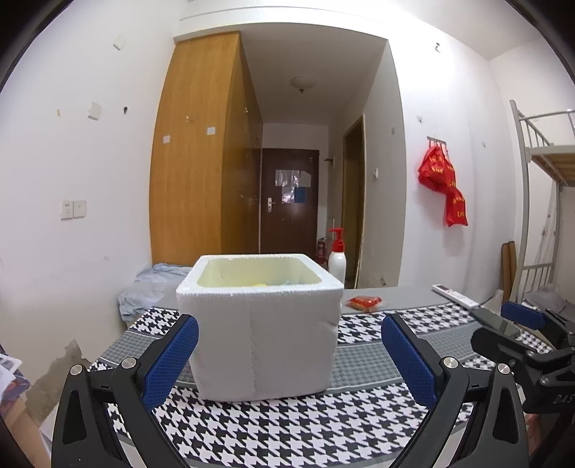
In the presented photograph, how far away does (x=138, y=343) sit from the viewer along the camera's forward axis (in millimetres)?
324

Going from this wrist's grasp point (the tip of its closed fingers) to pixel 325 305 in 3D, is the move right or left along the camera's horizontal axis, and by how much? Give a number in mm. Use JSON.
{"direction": "right", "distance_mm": 38}

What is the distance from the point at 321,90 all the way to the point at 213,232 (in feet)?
7.705

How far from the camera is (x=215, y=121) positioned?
1311 mm

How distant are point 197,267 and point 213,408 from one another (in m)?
0.193

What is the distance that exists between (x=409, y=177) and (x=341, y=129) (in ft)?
6.672

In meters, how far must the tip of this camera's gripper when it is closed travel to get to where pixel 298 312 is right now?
0.093

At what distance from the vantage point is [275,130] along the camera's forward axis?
368.9 cm

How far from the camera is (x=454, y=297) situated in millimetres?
516

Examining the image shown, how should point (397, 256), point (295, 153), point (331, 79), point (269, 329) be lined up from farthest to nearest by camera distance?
point (295, 153) > point (331, 79) > point (397, 256) > point (269, 329)

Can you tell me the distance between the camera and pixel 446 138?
1261mm

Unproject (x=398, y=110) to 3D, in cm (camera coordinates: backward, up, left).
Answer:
(-129.8, 107.0, -83.3)

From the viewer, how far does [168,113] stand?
126.6 centimetres

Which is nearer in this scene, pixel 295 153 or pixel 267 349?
pixel 267 349

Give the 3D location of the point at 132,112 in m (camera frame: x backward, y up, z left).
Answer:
(-0.964, 0.901, 1.027)

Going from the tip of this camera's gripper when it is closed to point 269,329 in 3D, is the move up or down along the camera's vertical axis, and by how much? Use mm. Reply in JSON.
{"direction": "down", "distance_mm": 46}

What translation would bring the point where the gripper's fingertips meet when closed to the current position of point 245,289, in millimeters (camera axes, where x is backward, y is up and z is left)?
(-83, -4, 43)

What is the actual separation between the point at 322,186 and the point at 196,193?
2.895 metres

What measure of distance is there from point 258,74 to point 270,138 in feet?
5.709

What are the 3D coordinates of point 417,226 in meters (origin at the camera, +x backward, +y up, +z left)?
(-1.389, 0.170, -0.916)

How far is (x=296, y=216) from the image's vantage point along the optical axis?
13.116 ft

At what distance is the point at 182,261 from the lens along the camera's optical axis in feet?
4.918

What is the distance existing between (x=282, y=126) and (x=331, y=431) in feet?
14.156

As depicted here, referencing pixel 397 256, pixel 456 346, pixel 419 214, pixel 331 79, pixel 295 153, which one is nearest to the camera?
pixel 456 346

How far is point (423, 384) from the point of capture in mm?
61

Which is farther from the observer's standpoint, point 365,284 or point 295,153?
point 295,153

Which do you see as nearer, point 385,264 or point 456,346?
point 456,346
